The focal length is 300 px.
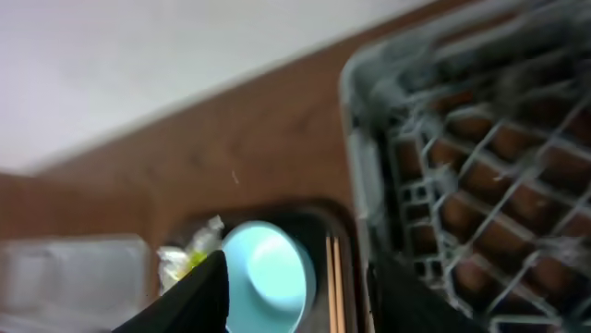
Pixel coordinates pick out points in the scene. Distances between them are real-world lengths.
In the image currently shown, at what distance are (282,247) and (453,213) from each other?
18.0 centimetres

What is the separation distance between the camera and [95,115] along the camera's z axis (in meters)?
0.522

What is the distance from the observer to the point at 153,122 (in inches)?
22.18

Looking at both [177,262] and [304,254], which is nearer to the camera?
[304,254]

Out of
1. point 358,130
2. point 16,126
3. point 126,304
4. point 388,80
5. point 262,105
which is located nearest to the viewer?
point 358,130

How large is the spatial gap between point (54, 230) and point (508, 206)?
867mm

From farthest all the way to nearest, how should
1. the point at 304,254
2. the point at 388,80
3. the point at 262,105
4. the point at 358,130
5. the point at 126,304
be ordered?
1. the point at 126,304
2. the point at 262,105
3. the point at 304,254
4. the point at 388,80
5. the point at 358,130

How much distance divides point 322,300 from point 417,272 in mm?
106

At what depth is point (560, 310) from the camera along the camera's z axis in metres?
0.215

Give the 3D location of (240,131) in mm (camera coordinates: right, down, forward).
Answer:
(-76, -48, 438)

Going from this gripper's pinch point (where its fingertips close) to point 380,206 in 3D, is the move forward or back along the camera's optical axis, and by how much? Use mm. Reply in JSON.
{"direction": "forward", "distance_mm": 142}

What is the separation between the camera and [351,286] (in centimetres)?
30.4

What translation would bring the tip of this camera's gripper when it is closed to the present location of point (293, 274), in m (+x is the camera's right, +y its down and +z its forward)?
(0.001, 0.086, 0.236)

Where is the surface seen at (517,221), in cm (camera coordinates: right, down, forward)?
(18.6, 4.7, 24.5)

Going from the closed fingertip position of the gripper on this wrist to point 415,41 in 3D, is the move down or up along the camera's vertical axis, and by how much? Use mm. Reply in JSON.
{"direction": "up", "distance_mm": 131}

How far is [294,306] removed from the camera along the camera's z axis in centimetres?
32.2

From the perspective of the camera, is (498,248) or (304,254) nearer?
(498,248)

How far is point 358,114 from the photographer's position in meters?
0.251

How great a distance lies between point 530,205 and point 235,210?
1.057 feet

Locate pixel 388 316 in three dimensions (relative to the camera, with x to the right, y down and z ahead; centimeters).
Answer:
(2.5, 3.9, 7.7)

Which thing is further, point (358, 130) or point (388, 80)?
point (388, 80)

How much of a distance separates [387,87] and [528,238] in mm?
171

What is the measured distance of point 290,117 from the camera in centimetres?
39.5

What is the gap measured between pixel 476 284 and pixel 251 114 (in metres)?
0.332

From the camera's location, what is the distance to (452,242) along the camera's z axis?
25.8 cm

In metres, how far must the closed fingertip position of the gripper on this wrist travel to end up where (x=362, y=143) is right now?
0.160

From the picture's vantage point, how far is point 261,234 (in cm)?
33.4
